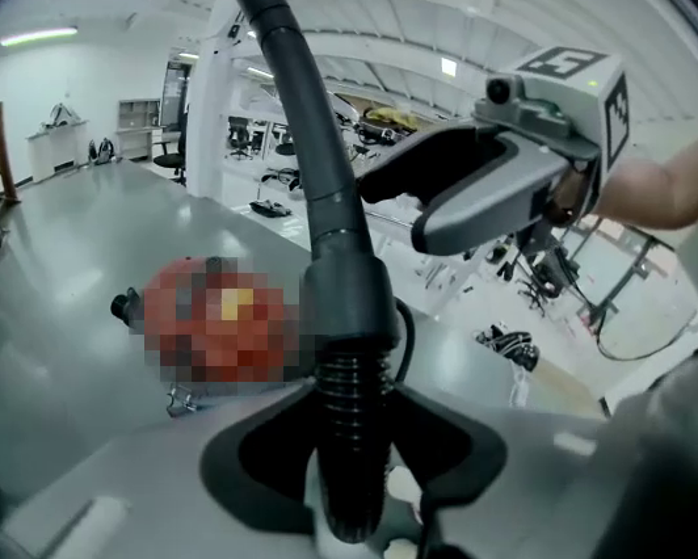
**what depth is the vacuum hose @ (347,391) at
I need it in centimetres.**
approximately 7.7 cm

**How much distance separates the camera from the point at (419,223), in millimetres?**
approximately 84 mm

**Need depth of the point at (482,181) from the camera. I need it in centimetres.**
approximately 7.4 cm

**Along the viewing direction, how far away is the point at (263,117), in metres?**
approximately 0.991 m

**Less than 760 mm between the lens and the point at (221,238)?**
no

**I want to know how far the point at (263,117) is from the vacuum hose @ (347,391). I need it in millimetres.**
approximately 1504 mm

